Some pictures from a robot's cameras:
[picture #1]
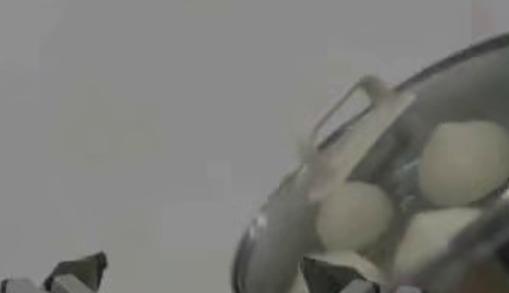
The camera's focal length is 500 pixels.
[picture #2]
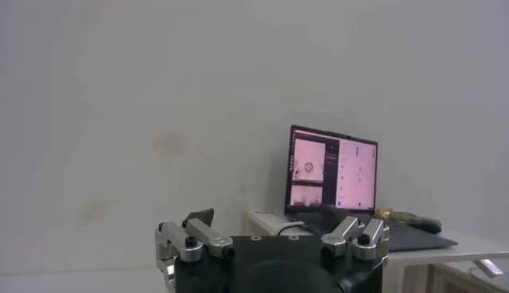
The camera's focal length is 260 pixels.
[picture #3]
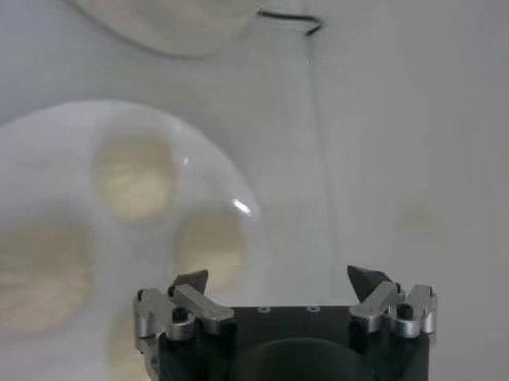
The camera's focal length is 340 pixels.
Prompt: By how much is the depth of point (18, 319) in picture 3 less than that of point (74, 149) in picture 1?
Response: 33.3 cm

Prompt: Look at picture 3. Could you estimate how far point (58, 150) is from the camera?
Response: 29.9 cm

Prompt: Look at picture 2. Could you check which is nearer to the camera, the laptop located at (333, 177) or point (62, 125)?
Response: point (62, 125)

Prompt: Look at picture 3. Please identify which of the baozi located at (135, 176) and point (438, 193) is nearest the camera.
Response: the baozi located at (135, 176)

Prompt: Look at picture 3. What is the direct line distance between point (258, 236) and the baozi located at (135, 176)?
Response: 16.5 cm

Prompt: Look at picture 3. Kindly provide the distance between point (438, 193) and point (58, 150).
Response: 43.9 cm

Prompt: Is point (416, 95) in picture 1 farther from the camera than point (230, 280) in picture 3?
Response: yes

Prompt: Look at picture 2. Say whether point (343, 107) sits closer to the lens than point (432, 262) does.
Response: no

